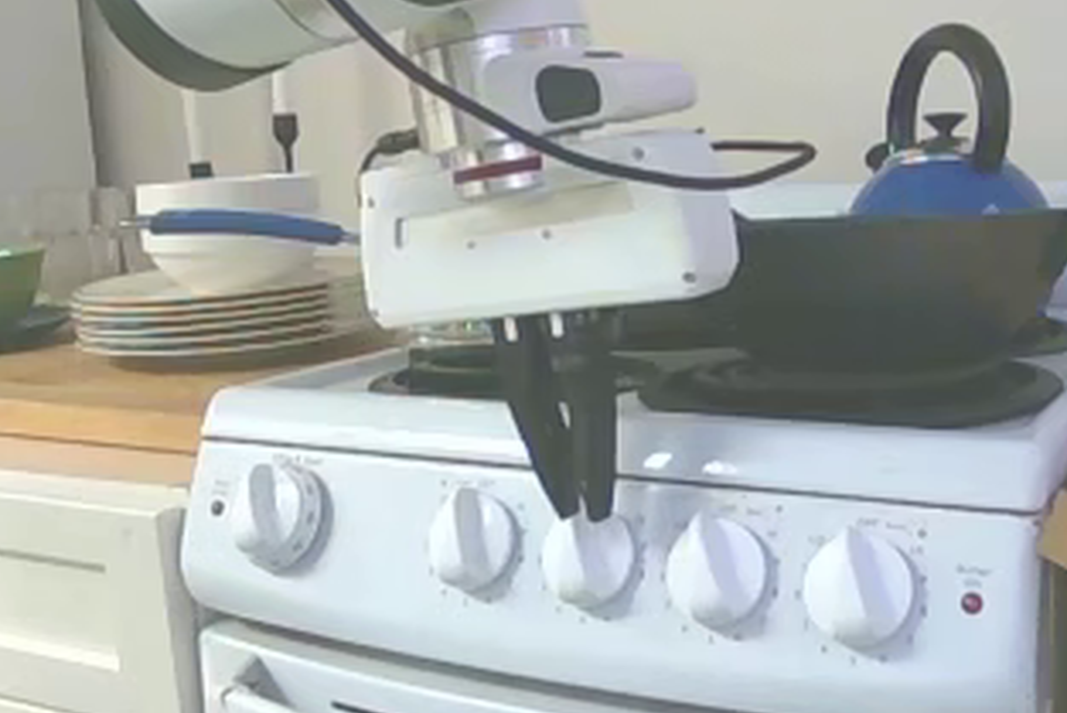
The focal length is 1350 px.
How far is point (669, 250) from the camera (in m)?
0.57
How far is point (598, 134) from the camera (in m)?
0.57
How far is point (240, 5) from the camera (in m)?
0.53
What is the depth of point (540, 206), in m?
0.61
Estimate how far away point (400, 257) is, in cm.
66.0
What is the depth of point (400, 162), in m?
0.67
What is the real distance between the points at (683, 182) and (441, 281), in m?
0.14
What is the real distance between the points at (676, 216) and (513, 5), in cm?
11.8
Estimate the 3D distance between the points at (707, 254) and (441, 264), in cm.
14.5
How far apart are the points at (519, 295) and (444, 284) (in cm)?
4.6
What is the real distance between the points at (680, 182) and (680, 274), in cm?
3.9
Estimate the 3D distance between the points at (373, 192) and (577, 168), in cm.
12.9
